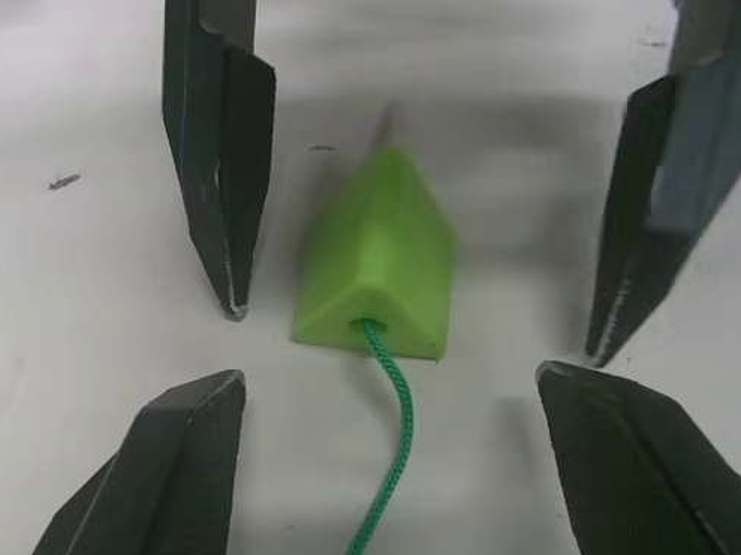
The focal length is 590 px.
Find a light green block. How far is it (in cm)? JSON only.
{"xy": [380, 244], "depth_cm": 10.5}
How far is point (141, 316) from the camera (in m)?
0.12
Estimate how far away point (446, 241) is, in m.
0.12
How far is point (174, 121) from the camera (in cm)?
10.2
